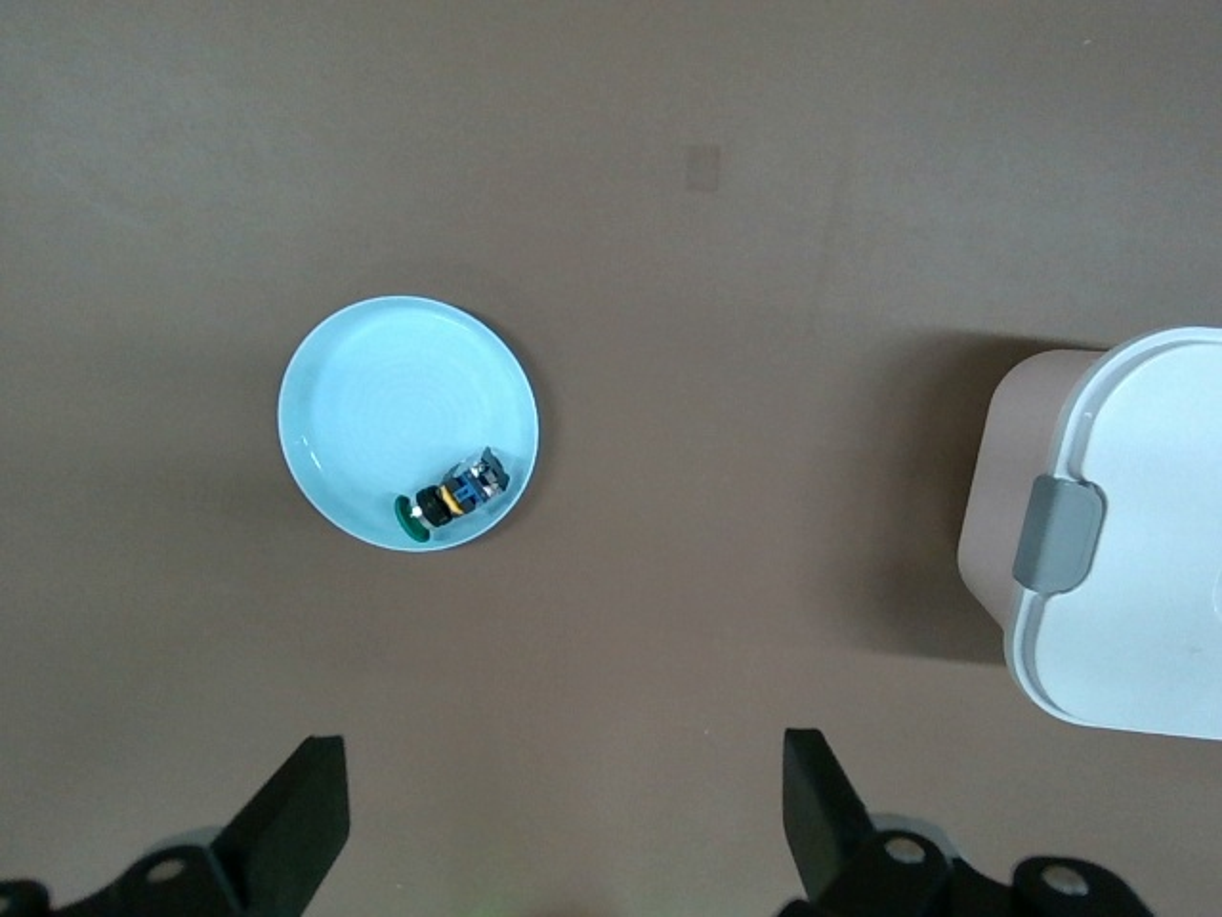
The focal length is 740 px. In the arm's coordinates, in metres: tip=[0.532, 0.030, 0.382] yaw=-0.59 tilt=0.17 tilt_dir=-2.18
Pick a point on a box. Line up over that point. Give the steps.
Box: at (1129, 543)
Going straight down, the gripper lands at: (603, 415)
Error right in the picture ≈ 0.298 m
Error up in the picture ≈ -0.051 m
Picture right, in the arm's axes = (cos(yaw), sin(yaw)) = (cos(-0.59), sin(-0.59)) = (0.831, -0.556)
Picture up, in the arm's axes = (-sin(yaw), cos(yaw)) = (0.556, 0.831)
Move = error right × picture right + error up × picture up = 0.298 × (0.831, -0.556) + (-0.051) × (0.556, 0.831) = (0.219, -0.208) m
Goal = tip + move = (0.532, 0.030) + (0.219, -0.208) = (0.751, -0.178) m
Length of the move = √(0.219² + (-0.208)²) = 0.302 m
Lined up to begin with (within 0.02 m)? 0.302 ≥ 0.02, so no
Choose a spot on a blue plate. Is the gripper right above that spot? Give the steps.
Blue plate: at (371, 411)
Going straight down, the gripper lands at: (603, 415)
Error right in the picture ≈ -0.170 m
Error up in the picture ≈ 0.006 m
Picture right, in the arm's axes = (cos(yaw), sin(yaw)) = (cos(-0.59), sin(-0.59)) = (0.831, -0.556)
Picture up, in the arm's axes = (-sin(yaw), cos(yaw)) = (0.556, 0.831)
Move = error right × picture right + error up × picture up = -0.170 × (0.831, -0.556) + 0.006 × (0.556, 0.831) = (-0.138, 0.100) m
Goal = tip + move = (0.532, 0.030) + (-0.138, 0.100) = (0.394, 0.130) m
Length of the move = √((-0.138)² + 0.100²) = 0.170 m
Lined up (within 0.02 m)? 0.170 ≥ 0.02, so no
